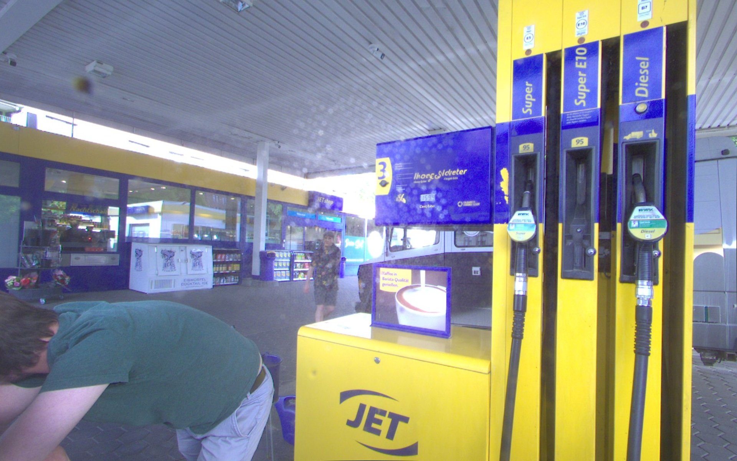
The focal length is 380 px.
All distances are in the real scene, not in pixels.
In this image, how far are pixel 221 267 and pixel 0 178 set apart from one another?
17.5 feet

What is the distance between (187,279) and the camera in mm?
10195

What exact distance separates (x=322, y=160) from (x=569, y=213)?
14.3m

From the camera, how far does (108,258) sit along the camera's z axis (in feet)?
31.0

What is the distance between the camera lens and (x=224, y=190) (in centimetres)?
1210

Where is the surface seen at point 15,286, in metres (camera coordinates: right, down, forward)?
(-6.71, 0.89, 7.15)

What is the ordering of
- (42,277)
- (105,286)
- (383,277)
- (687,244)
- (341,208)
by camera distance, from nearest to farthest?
(687,244) → (383,277) → (42,277) → (105,286) → (341,208)

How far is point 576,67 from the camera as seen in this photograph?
1.09 m

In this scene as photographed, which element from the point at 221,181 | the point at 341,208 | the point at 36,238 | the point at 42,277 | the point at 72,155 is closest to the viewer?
the point at 36,238

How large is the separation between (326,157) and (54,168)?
813cm

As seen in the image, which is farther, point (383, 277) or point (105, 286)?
point (105, 286)

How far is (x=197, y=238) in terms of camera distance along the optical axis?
12.0 metres

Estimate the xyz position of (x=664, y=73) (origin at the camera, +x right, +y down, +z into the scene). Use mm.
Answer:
(901, -481, 1150)

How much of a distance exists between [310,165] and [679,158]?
15.3 metres

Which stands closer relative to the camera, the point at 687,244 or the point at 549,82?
the point at 687,244

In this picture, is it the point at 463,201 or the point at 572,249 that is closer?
the point at 572,249

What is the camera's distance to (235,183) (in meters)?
12.4

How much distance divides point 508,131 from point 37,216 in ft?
34.1

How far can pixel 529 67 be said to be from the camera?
1141mm

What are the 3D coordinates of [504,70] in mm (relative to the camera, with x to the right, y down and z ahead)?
(420, -497, 1167)

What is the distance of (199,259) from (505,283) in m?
8.47

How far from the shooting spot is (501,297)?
5164 millimetres

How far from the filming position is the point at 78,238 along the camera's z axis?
1023 centimetres
